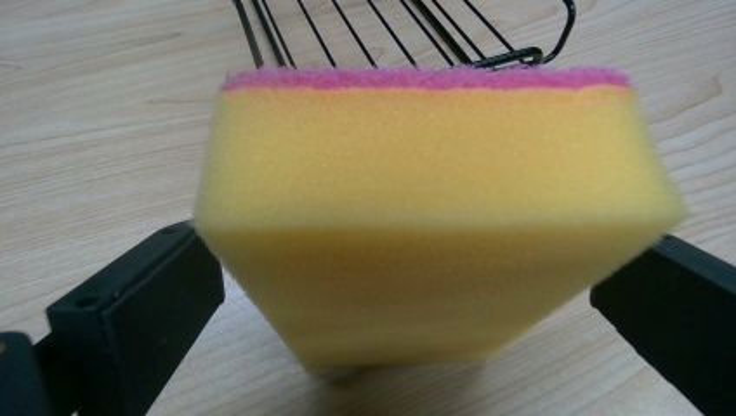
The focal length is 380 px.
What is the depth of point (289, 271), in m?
0.06
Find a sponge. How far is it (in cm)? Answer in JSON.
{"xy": [426, 198], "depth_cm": 5.3}
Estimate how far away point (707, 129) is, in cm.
20.9
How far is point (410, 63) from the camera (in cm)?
23.1
